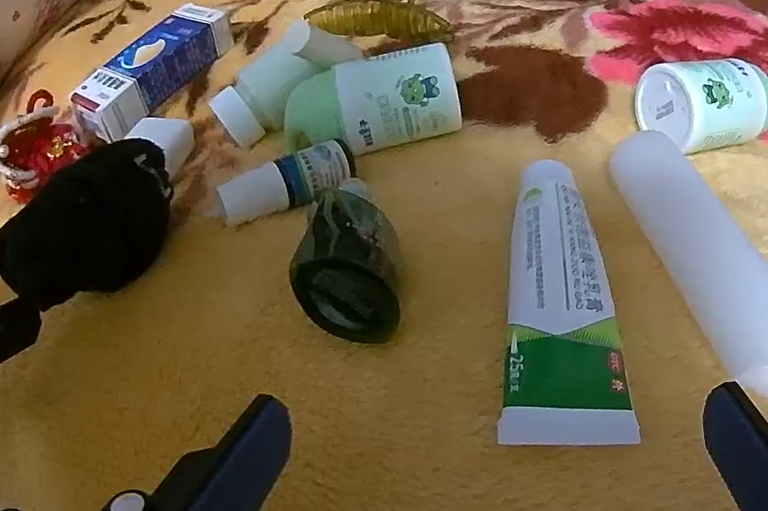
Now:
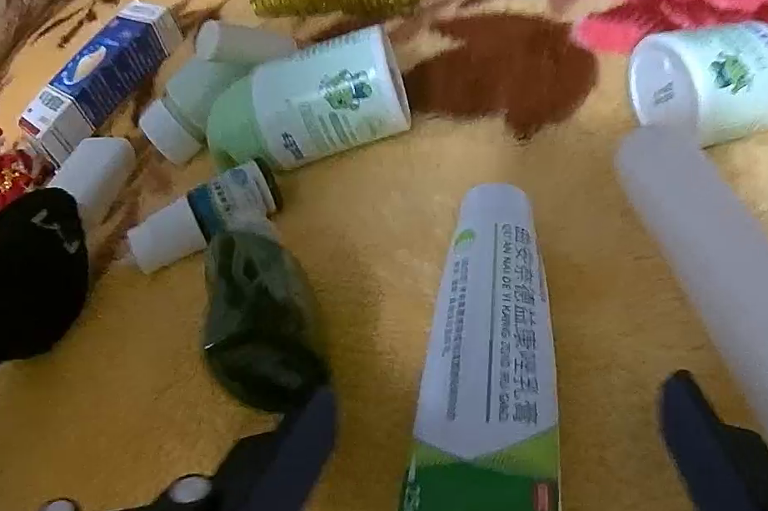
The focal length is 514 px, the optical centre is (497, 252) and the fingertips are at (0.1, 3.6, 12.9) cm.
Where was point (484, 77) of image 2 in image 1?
[515, 96]
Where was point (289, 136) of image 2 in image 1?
[365, 124]
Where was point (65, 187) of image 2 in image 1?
[154, 142]
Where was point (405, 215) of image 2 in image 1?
[463, 193]
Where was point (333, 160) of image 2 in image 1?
[397, 149]
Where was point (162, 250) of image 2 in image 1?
[251, 206]
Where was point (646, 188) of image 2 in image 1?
[646, 184]
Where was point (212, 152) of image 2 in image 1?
[287, 134]
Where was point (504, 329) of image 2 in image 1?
[572, 252]
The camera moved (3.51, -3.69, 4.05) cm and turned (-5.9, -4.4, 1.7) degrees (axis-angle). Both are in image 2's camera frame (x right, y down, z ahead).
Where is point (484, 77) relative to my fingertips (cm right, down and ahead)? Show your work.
Match in image 1: (515, 96)
Lens distortion: small
With the camera's turn undone = (515, 96) rotated by (5.9, 4.4, -1.7) degrees = (551, 34)
Disparity in x = 551 - 484 = 67 px
Pixels from centre = 551 - 497 = 54 px
Depth = (focal length * move right - pixels from centre * move ahead) / disparity = (514 * 3.51 - 54 * 4.05) / 67 = (1804.14 - 218.7) / 67 = 1585.44 / 67 = 23.7 cm
Right of the camera ~ -0.6 cm
Down from the camera ~ -8.4 cm
Offset = (right, down, depth) - fingertips = (-0.6, -8.4, 23.7) - (0.1, 3.6, 12.9) = (-0.7, -12.0, 10.8) cm
Would the fingertips close on that exact spot? no
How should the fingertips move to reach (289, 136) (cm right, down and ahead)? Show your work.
Match in image 1: (365, 124)
Lens distortion: too large to triangulate
Depth by eye ~ 18.4 cm
Right of the camera ~ -8.1 cm
Down from the camera ~ -4.5 cm
Offset = (right, down, depth) - fingertips = (-8.1, -4.5, 18.4) - (0.1, 3.6, 12.9) = (-8.2, -8.1, 5.5) cm
Would the fingertips close on that exact spot? no
